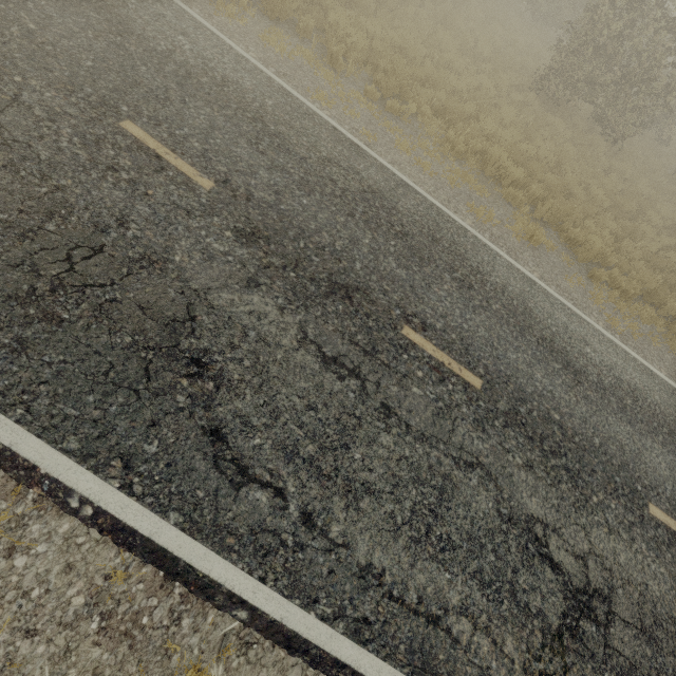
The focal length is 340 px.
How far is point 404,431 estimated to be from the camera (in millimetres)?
4367

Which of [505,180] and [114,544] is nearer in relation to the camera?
[114,544]

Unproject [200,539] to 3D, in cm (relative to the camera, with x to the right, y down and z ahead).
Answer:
(-129, 188, 315)

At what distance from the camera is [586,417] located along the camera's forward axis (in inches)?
231

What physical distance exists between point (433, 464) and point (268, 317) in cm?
283

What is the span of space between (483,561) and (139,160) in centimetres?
679

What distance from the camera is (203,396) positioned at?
3654 mm

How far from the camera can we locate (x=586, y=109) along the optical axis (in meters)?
14.5

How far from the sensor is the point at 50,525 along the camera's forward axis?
9.52 ft

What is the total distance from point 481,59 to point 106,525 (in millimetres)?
17601

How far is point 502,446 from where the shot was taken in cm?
487

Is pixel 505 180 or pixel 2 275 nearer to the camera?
pixel 2 275

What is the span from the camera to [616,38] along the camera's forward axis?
11328 millimetres

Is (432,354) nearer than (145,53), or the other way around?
(432,354)

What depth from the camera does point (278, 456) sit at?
3.68 m

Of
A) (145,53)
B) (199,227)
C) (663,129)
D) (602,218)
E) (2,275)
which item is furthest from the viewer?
(663,129)

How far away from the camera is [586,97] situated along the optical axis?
1298cm

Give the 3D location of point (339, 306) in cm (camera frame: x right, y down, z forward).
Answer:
(2, -45, 483)

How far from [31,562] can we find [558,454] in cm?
640

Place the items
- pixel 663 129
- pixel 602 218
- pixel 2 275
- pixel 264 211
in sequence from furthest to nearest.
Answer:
pixel 663 129 > pixel 602 218 > pixel 264 211 > pixel 2 275

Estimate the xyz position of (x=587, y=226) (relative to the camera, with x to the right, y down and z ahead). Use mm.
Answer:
(7252, -3235, 9812)

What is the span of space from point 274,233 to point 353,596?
14.9 ft

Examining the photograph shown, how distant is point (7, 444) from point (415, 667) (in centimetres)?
436
